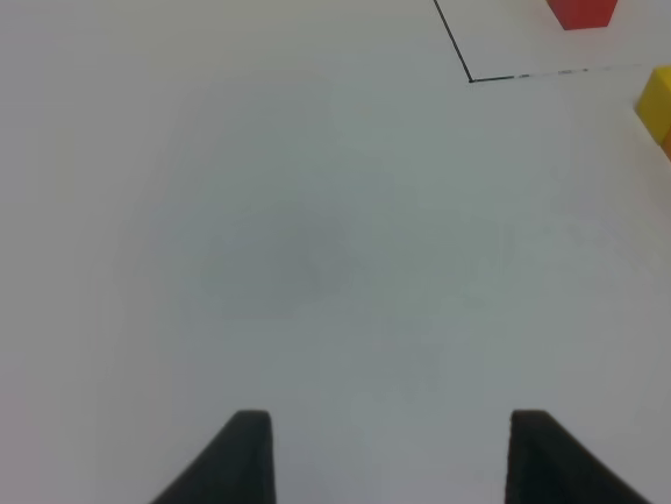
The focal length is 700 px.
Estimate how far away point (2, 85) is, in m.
0.50
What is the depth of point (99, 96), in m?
0.50
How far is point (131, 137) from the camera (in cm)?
47.6
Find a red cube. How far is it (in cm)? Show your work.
Position in the image: (583, 2)
Edge pixels: (550, 4), (615, 4)
Size in pixels = 615 − 550 = 65 px
Real size ≈ 5.4 cm
Depth = focal length × real size / size in pixels = 700 × 5.4 / 65 = 58.2 cm
